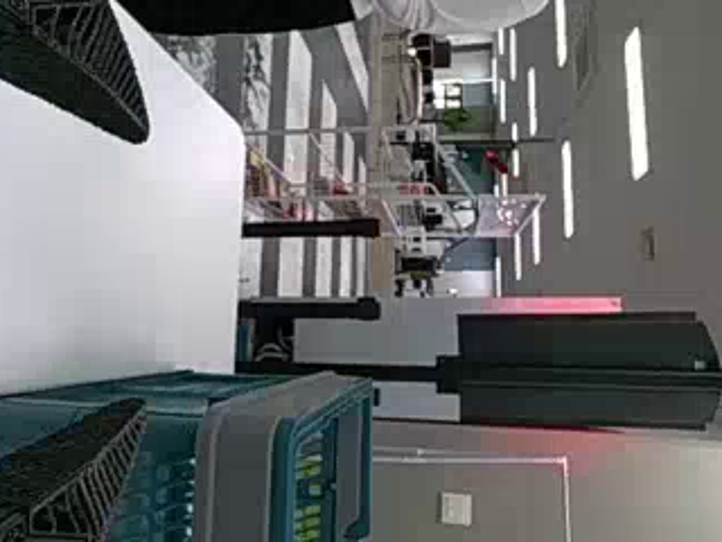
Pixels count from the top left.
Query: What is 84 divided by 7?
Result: It's 12.
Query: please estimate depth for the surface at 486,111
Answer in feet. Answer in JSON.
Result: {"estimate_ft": 19.4}
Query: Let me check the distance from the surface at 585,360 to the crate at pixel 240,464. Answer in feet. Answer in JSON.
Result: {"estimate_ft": 4.4}
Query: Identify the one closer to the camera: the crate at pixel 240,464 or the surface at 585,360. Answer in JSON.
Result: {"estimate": "crate at pixel 240,464"}
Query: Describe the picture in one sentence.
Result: A sideways view of a large indoor room shows a white tabletop, a teal and grey plastic crate, black gripper fingers, a dark screen-like panel and a striped floor.
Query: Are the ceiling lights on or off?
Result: The ceiling lights are on.
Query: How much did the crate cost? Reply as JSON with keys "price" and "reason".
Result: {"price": null, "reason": "The photo doesn't show what the crate cost."}
